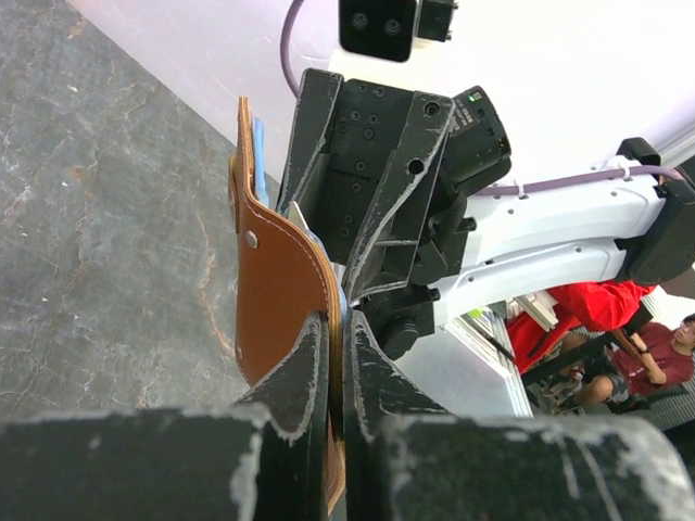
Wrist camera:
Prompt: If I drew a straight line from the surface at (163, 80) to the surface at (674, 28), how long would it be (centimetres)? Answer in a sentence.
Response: The surface at (163, 80) and the surface at (674, 28) are 68.2 cm apart.

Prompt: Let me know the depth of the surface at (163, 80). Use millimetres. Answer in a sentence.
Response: The distance from the camera to the surface at (163, 80) is 639 mm.

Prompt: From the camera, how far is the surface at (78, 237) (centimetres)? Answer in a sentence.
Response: The surface at (78, 237) sits 38.3 cm from the camera.

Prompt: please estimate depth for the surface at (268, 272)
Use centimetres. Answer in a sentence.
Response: The camera sees the surface at (268, 272) at a depth of 16.9 cm.

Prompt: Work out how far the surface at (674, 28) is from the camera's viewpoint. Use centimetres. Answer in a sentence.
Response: The surface at (674, 28) lies at roughly 61.0 cm from the camera.

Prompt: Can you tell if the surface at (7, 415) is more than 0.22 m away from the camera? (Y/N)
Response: Y

